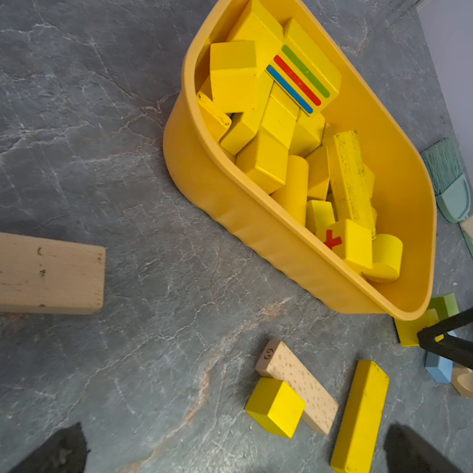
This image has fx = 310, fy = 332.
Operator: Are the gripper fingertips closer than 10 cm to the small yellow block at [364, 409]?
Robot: no
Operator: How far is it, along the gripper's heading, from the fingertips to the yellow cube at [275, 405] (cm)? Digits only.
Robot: 7.8
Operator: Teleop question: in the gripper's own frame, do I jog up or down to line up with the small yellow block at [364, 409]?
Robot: down
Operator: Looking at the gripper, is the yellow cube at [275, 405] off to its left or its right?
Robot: right
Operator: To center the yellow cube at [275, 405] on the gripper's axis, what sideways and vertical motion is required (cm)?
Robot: 3.2 right / 7.4 down
